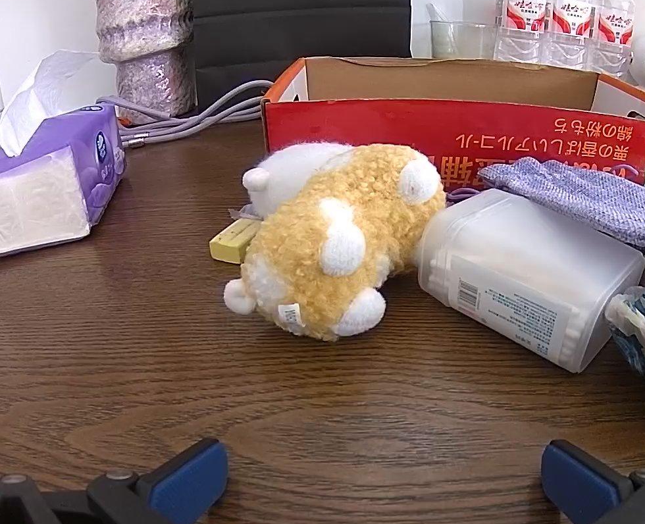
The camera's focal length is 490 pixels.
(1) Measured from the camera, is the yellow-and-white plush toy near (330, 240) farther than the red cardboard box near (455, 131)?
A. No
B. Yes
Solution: A.
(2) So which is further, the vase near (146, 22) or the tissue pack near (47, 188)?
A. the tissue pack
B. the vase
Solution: B.
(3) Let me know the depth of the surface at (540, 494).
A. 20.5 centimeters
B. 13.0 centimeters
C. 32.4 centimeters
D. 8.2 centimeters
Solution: B.
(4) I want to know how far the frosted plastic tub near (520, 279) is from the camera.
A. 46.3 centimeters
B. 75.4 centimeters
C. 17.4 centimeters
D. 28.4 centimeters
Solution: C.
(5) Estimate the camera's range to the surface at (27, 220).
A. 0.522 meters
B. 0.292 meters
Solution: B.
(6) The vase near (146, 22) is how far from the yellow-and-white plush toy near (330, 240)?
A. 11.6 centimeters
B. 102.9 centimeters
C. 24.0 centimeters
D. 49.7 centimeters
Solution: D.
